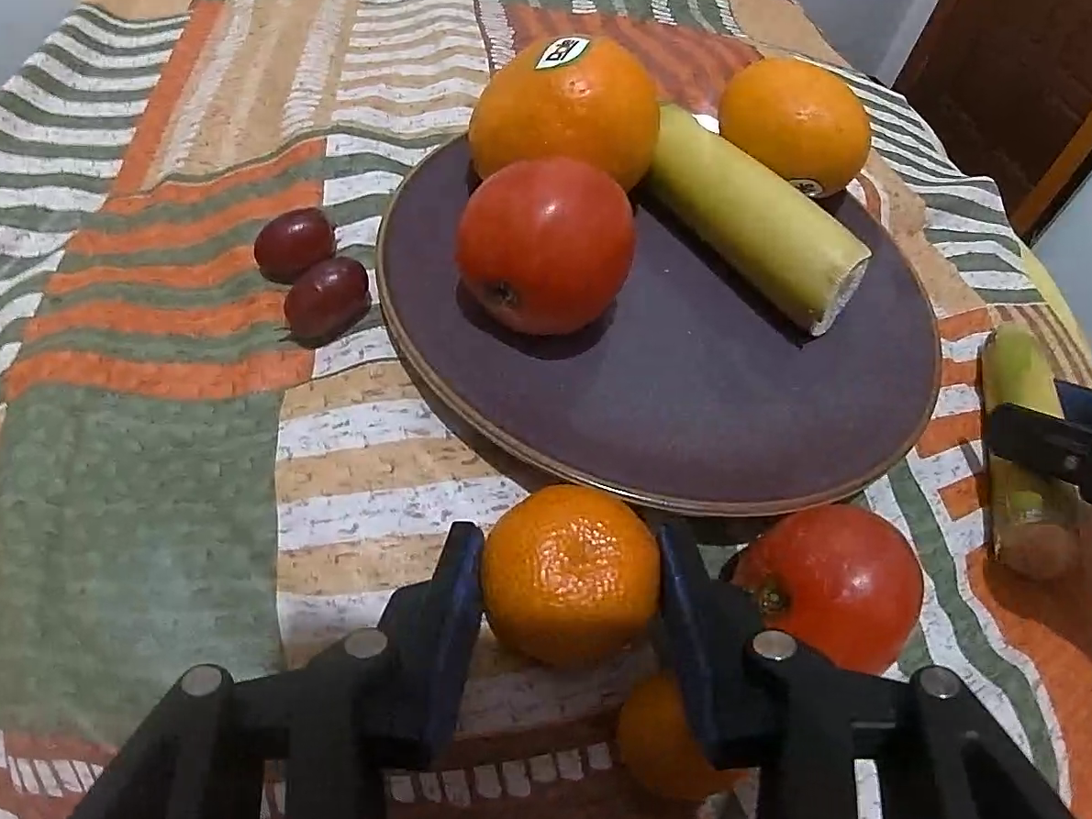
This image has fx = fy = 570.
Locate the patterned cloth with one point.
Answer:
x=140, y=446
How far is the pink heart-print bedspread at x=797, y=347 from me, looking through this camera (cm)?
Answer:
Can't see any pink heart-print bedspread.
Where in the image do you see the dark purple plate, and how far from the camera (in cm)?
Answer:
x=663, y=409, 15.6 centimetres
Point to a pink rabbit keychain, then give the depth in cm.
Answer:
Pink rabbit keychain not found.
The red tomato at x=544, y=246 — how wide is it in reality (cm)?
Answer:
4.7
